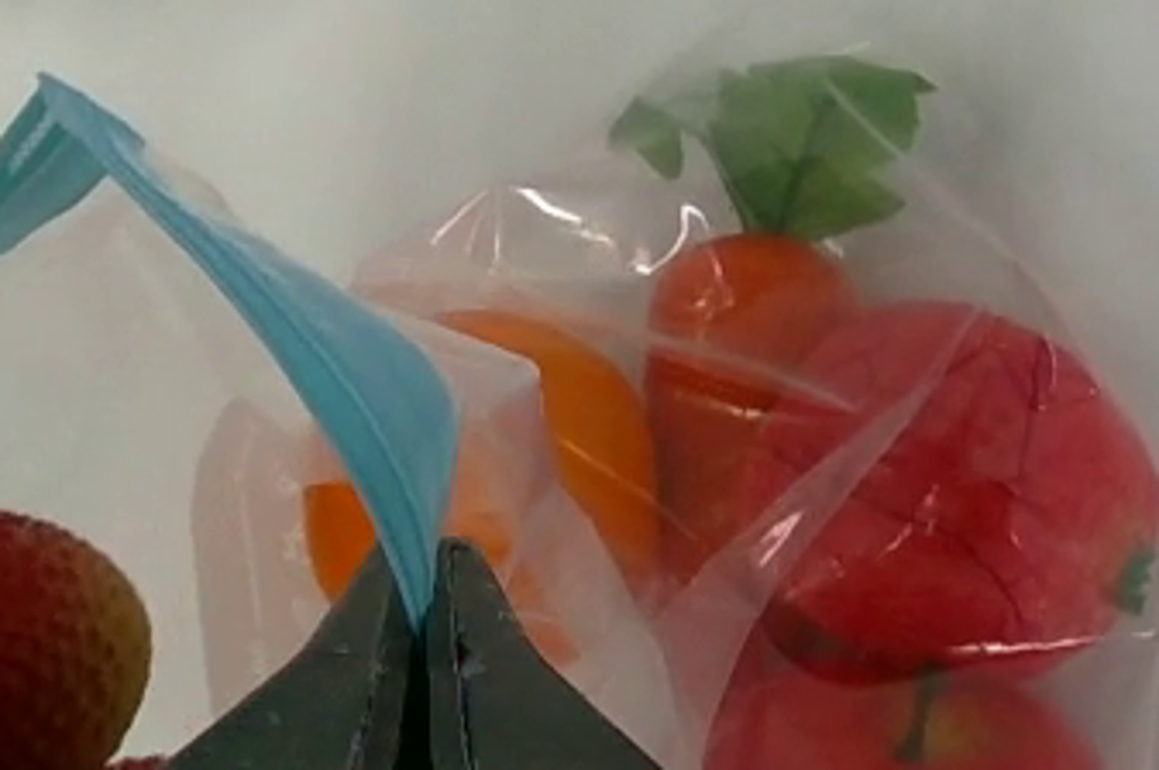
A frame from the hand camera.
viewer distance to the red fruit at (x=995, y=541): 0.264 m
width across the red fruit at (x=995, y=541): 0.080 m
